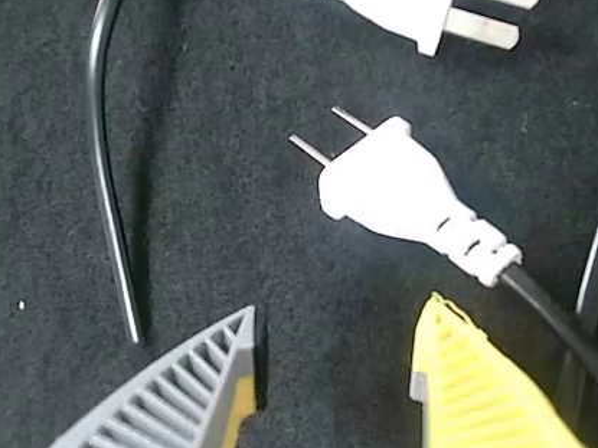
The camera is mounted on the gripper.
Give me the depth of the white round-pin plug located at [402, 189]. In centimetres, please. About 12.7 centimetres
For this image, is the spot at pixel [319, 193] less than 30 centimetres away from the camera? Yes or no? Yes
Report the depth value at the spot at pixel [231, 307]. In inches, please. About 6.1 inches
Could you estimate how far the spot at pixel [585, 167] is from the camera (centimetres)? About 13.3 centimetres
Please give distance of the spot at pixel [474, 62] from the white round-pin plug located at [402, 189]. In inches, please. About 1.5 inches
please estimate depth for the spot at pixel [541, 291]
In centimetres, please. About 12.7 centimetres
